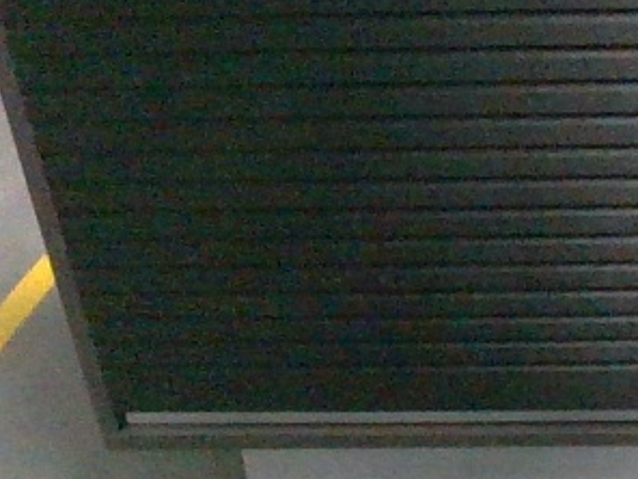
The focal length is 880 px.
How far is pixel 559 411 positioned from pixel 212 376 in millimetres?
278

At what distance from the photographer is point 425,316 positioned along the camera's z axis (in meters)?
0.635

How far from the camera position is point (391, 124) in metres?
0.588

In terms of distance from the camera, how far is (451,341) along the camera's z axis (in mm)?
643

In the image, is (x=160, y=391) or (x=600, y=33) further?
(x=160, y=391)

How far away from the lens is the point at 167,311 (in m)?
0.686

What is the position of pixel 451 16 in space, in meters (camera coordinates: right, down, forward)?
(0.085, -0.142, 0.559)

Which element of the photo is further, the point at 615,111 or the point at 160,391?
the point at 160,391

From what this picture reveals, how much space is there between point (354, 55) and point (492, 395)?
10.78 inches

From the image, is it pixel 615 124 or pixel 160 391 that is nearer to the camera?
pixel 615 124

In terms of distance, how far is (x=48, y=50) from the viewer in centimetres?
60.7

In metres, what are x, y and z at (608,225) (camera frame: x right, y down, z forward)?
(0.201, -0.011, 0.587)

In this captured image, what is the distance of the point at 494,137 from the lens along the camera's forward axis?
58.0cm

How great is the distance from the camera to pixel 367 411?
687mm

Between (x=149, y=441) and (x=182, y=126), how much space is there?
0.925ft

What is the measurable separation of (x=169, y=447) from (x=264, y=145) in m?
0.281

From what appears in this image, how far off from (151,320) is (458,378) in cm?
24.1

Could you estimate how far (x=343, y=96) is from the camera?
587 millimetres

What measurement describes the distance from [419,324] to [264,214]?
13.7 cm

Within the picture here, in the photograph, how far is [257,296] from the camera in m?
0.650

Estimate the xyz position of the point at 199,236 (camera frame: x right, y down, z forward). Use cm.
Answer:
(-8.2, -0.2, 63.7)
